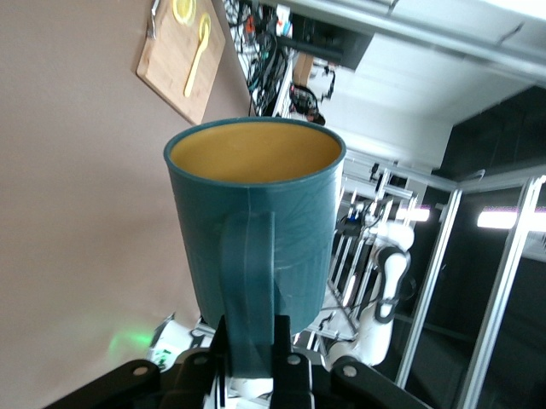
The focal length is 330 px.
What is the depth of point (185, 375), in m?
0.107
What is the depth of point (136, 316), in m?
0.869
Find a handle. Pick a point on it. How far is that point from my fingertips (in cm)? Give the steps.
Where the fingertips would meet: at (254, 333), depth: about 16.4 cm
Handle: at (247, 234), depth: about 10.7 cm
Ahead = object depth - fingertip depth = 10.7 - 16.4 = -5.7 cm
Right of the fingertips: about 0.1 cm
Down from the fingertips: about -5.4 cm
Distance = sqrt(ahead^2 + right^2 + down^2) = sqrt((-5.7)^2 + 0.1^2 + (-5.4)^2) = 7.9 cm
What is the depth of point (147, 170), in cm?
67.8
